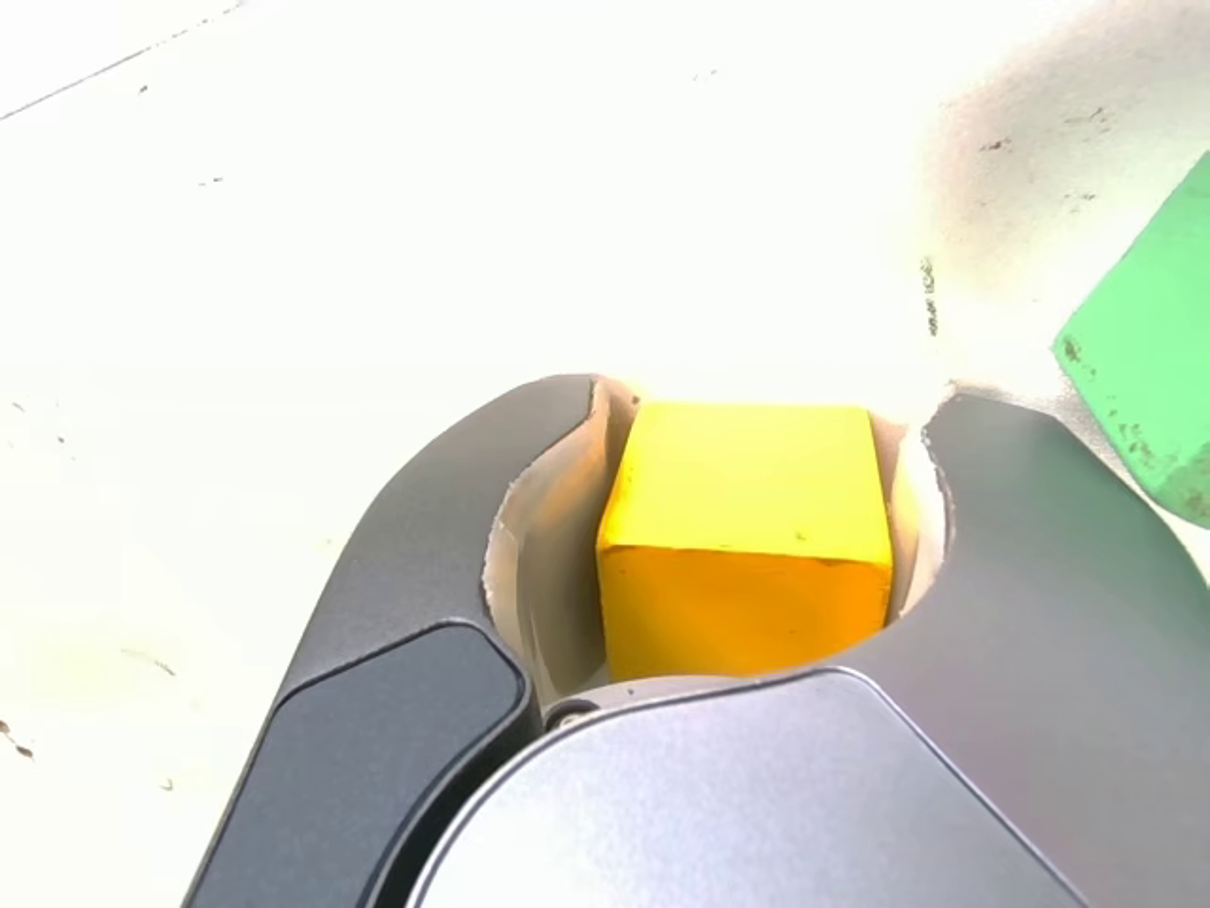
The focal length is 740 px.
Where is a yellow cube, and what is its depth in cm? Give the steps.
Pixel: (747, 513)
Edge pixels: (598, 542), (889, 530)
Apparent size = √((889 - 598)² + (542 - 530)²) = 291 px
Actual size ≈ 4.0 cm
Distance from the camera = focal length · actual size / apparent size = 740 · 4.0 / 291 = 10.2 cm
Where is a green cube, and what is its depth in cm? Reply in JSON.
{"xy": [1150, 362], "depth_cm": 9.2}
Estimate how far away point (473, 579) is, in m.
0.078
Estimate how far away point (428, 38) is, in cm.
10.9
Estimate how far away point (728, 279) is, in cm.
12.0
